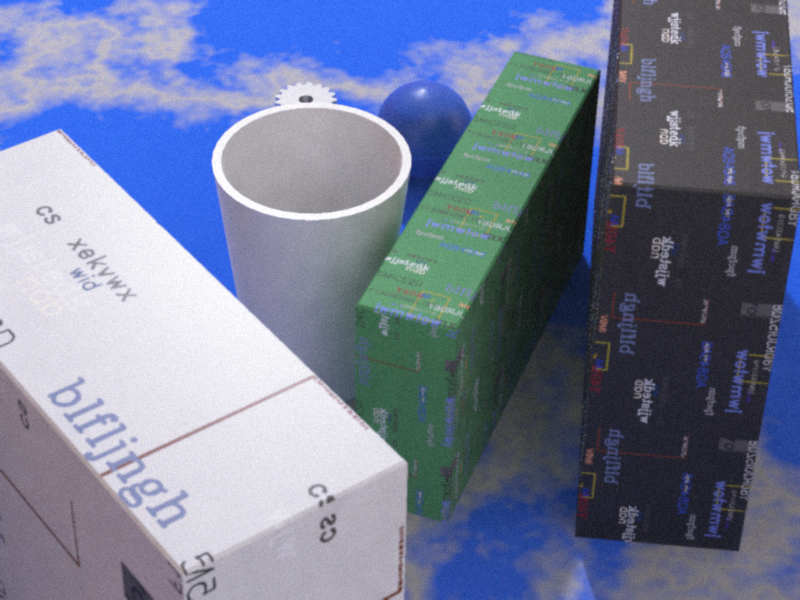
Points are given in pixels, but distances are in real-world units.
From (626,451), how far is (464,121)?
0.224m

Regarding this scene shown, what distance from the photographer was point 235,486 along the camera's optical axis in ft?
1.475

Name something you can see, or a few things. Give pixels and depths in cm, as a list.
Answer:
- box [477, 277]: 69.6 cm
- ball [427, 122]: 86.6 cm

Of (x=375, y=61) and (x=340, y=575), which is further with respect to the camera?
(x=375, y=61)

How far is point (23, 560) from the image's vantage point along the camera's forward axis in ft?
1.728

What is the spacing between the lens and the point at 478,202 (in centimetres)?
72.9

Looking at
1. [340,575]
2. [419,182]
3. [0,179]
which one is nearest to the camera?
[340,575]

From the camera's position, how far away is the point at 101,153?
35.67 inches

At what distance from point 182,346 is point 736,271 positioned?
0.741ft

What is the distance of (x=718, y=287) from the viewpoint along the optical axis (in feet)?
2.131

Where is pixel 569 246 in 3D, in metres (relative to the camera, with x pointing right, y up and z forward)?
(0.069, 0.022, 0.823)

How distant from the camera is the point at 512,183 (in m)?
0.738

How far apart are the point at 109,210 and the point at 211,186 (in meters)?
0.363

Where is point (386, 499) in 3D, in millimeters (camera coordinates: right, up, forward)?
(-3, -45, 460)

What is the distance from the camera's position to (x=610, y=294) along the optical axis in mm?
656

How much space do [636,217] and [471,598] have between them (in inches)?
6.14

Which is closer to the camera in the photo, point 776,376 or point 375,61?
point 776,376

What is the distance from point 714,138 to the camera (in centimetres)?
64.7
